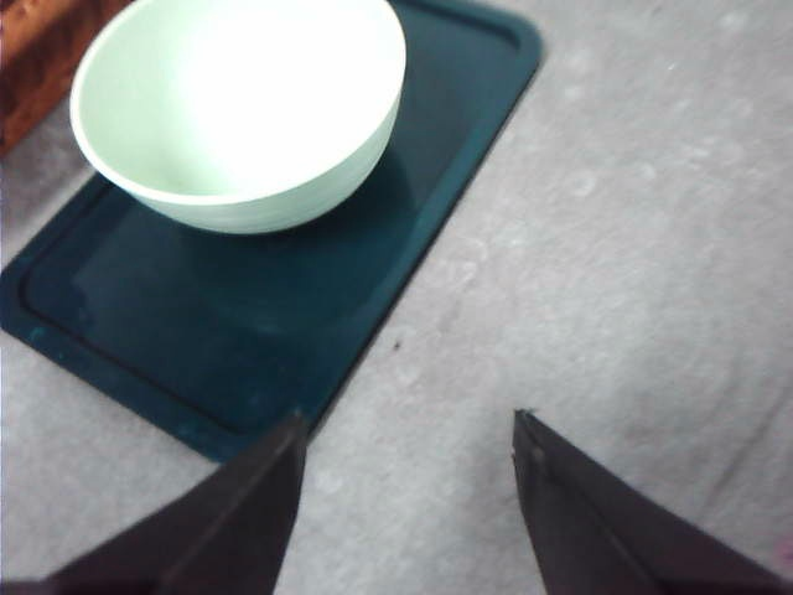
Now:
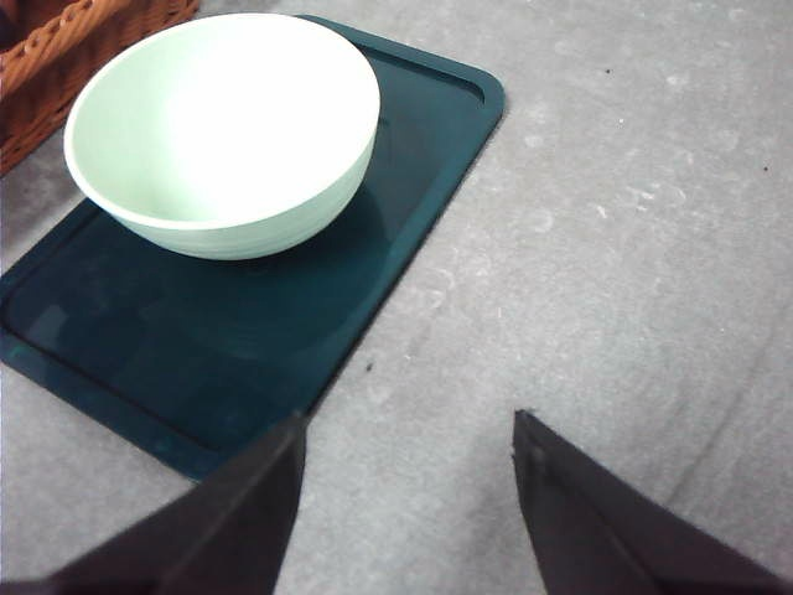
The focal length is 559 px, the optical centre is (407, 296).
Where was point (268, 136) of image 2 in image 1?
[285, 96]
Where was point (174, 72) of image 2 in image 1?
[183, 29]
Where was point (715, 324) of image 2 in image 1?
[774, 295]
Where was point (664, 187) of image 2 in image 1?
[719, 142]
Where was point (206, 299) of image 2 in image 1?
[226, 274]
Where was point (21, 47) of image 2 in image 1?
[21, 5]
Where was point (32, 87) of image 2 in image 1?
[38, 51]
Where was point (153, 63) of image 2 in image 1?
[160, 20]
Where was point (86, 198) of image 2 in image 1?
[96, 171]
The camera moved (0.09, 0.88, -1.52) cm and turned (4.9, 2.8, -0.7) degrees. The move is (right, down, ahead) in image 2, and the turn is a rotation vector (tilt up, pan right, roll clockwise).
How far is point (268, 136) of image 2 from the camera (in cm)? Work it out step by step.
Same point in image 1: (285, 96)
Lens distortion: small
Corrected for the turn = (285, 96) rotated by (-4.9, -2.8, 0.7) degrees = (262, 145)
Parallax in y = 145 - 136 = 9 px, too small to triangulate
Estimated depth ~ 29.6 cm
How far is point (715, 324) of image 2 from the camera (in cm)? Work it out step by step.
Same point in image 1: (774, 295)
Lens distortion: small
Corrected for the turn = (774, 295) rotated by (-4.9, -2.8, 0.7) degrees = (737, 346)
Parallax in x = 737 - 715 = 22 px
Pixels from centre = 737 - 407 = 330 px
Depth = (focal length * move right - pixels from centre * move ahead) / parallax = (559 * 0.09 - 330 * (-1.52)) / 22 = (50.31 - (-501.6)) / 22 = 551.91 / 22 = 25.1 cm
